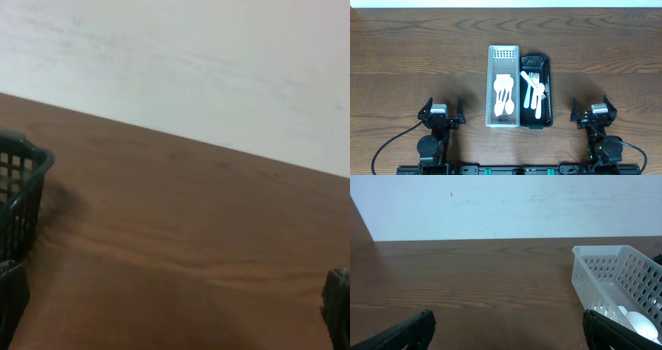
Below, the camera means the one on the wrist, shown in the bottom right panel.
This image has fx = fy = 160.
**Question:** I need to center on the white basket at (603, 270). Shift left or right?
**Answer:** Right.

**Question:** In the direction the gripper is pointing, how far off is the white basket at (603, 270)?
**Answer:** 24.6 centimeters.

